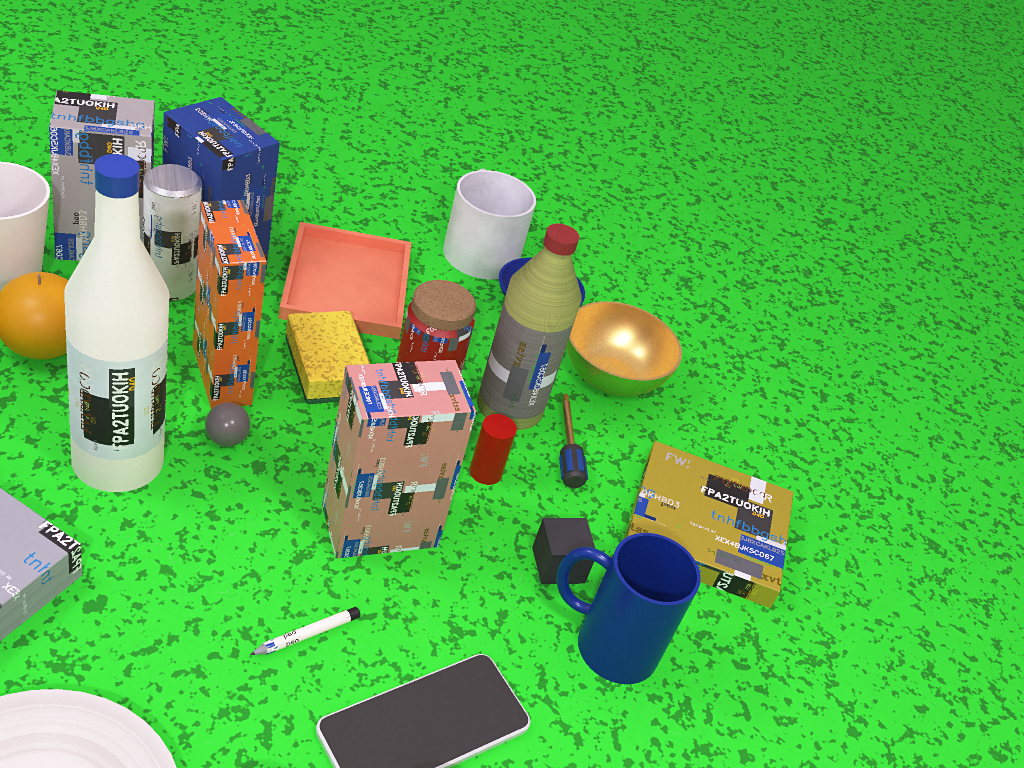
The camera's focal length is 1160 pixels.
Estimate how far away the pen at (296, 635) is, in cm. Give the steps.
Physical span ≈ 9.2 cm
Edges: (250, 654), (359, 611)
Apparent span = sqrt((359 - 250)^2 + (654 - 611)^2) = 117 px
Distance = focal length * physical span / apparent span = 1160 * 9.2 / 117 = 91.2 cm
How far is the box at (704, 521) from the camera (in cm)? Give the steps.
Physical span ≈ 14.6 cm
Edges: (636, 496), (785, 551)
Apparent span = sqrt((785 - 636)^2 + (551 - 496)^2) = 159 px
Distance = focal length * physical span / apparent span = 1160 * 14.6 / 159 = 106.5 cm
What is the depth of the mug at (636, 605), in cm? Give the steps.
Physical span ≈ 10.5 cm
Edges: (582, 624), (699, 583)
Apparent span = sqrt((699 - 582)^2 + (624 - 583)^2) = 124 px
Distance = focal length * physical span / apparent span = 1160 * 10.5 / 124 = 98.2 cm
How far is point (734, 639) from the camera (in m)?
1.016
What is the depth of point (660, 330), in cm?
124.8
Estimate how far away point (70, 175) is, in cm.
111.7
